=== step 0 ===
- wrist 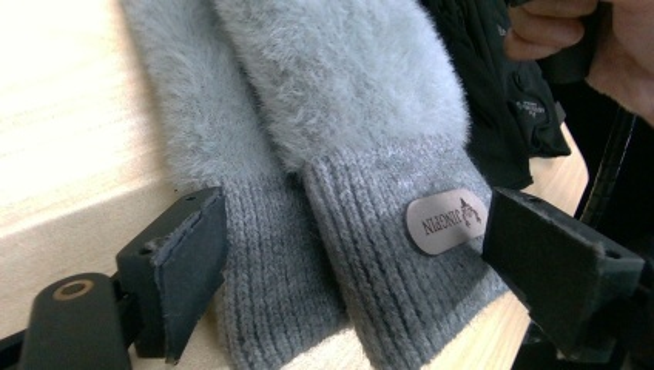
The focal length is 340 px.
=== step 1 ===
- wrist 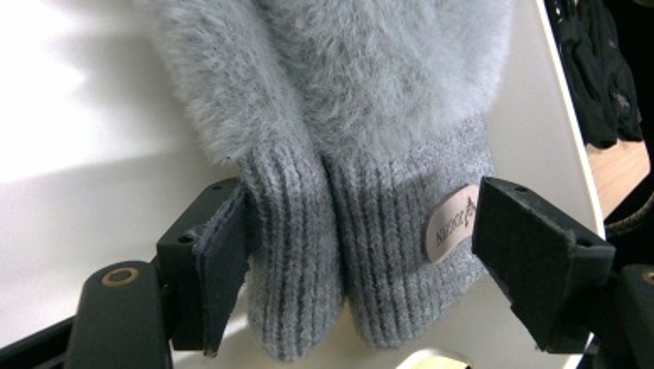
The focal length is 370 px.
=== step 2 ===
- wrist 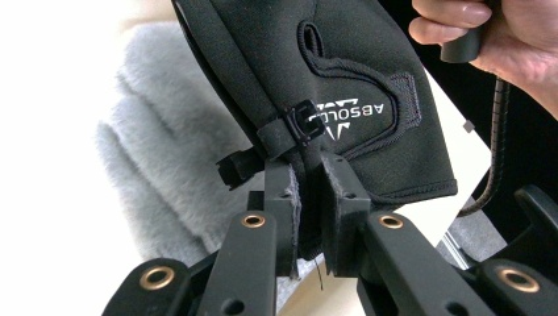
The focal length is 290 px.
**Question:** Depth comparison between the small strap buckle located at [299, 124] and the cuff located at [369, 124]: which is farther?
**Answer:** The cuff

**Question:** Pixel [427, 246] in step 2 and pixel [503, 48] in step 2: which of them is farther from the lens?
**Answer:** Pixel [503, 48] in step 2

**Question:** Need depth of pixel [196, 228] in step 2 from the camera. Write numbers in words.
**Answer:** Two hundred two millimetres

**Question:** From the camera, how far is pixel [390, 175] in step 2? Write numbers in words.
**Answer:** One hundred twenty-eight millimetres

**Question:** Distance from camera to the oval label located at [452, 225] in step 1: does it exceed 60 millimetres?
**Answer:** Yes

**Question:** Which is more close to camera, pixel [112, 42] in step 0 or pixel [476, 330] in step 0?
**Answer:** Pixel [112, 42] in step 0

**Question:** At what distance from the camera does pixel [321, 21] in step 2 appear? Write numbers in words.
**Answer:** One hundred seventeen millimetres

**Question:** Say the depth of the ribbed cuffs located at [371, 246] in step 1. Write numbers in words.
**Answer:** One hundred twenty-one millimetres

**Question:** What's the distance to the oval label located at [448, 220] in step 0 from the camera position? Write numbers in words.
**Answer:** One hundred nine millimetres

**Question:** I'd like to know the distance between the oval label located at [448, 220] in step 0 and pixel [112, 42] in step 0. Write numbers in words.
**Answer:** One hundred thirty-five millimetres

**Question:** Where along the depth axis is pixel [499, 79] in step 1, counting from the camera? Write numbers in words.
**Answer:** One hundred thirty-six millimetres

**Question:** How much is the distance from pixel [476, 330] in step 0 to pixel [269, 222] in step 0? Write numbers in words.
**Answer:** One hundred forty-eight millimetres

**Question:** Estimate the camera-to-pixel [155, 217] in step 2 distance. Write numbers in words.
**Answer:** One hundred ninety-eight millimetres

